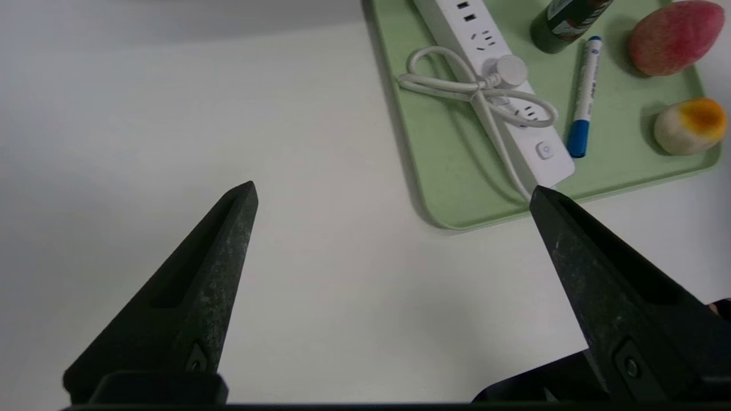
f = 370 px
### Please tell me the depth of the spot at (126, 113) as seen from the camera. (Unit: mm)
303 millimeters

### In terms of distance from the camera, does the spot at (484, 295) exceed the spot at (221, 238)? (yes/no)
yes

### Which is nearer to the camera, would you say: the spot at (308, 152) or the spot at (211, 317)?
the spot at (211, 317)

### Work out how far the spot at (458, 157) is from the spot at (221, 238). (Unit: mm)
300 millimeters

### quick q: the spot at (104, 128) under 200 millimeters from the cam? (yes/no)
no

### What's the z-distance of the spot at (458, 157) from the camera, in mm?
358 millimeters

